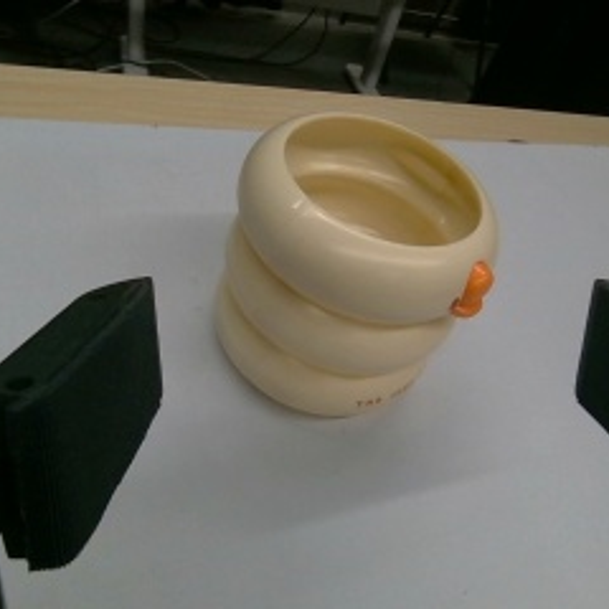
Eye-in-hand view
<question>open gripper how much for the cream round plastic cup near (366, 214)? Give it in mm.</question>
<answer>90 mm</answer>
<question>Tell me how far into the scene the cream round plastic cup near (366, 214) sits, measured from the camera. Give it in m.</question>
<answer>0.266 m</answer>
